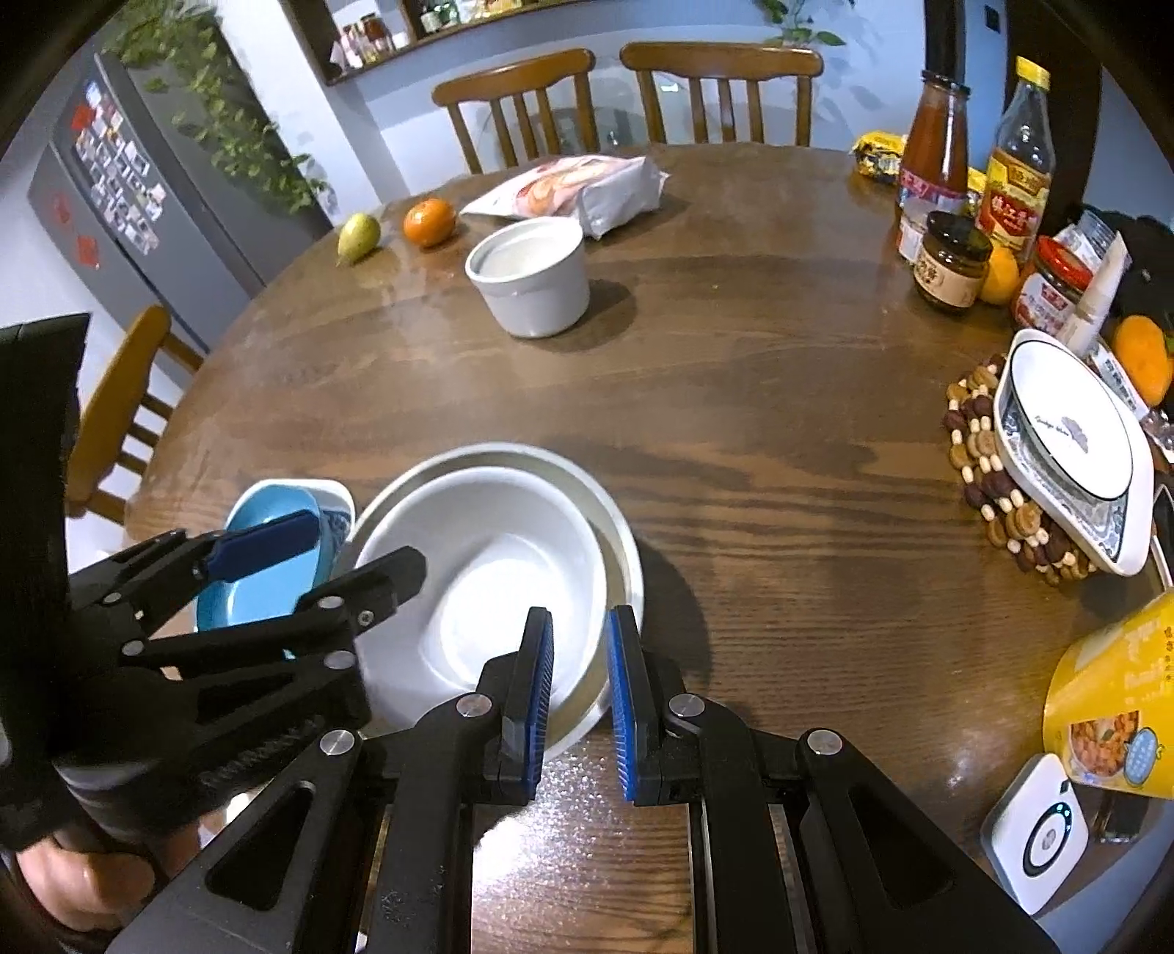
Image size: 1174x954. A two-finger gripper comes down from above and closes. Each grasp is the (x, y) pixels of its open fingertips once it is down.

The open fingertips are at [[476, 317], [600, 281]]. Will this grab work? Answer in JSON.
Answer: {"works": true}

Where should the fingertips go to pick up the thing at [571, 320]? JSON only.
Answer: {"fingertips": [[476, 312], [599, 279]]}

